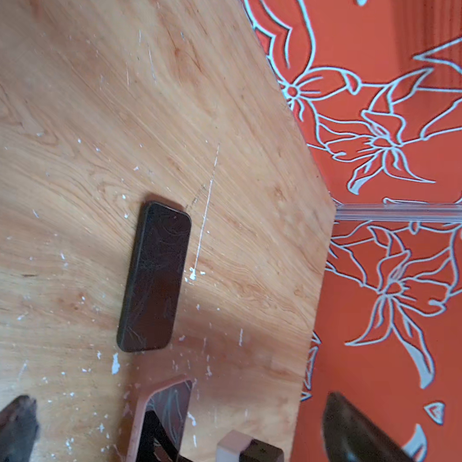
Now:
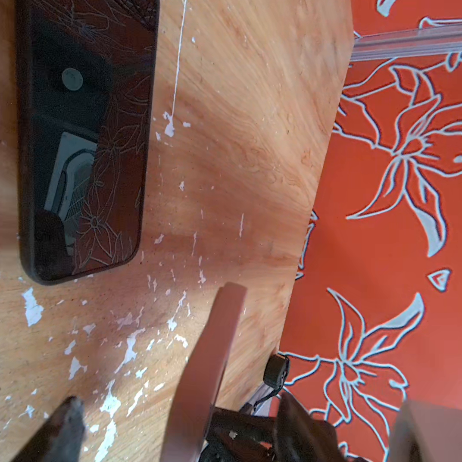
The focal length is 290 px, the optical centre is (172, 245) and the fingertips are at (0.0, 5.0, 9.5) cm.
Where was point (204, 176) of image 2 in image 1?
[213, 302]
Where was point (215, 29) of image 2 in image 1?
[221, 224]
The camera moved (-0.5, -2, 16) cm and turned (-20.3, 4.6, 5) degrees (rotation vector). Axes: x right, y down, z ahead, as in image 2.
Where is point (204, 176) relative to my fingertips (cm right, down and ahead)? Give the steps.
In image 1: (213, 302)
Lens distortion: small, but non-square pixels can throw off triangulation
Depth by eye ≈ 25.5 cm
Right of the camera ≈ 2.8 cm
Down from the camera ≈ -5.6 cm
From the fingertips = (right, down, depth) - fingertips = (2.8, -5.6, 25.5) - (0.0, 5.0, 9.5) = (2.8, -10.6, 16.0) cm
Between the fingers? no
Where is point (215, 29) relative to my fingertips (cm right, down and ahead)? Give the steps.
In image 1: (221, 224)
Lens distortion: small, but non-square pixels can throw off triangulation
Depth by eye ≈ 22.0 cm
Right of the camera ≈ 3.2 cm
Down from the camera ≈ -15.4 cm
From the fingertips = (right, down, depth) - fingertips = (3.2, -15.4, 22.0) - (0.0, 5.0, 9.5) = (3.2, -20.4, 12.5) cm
Between the fingers? no
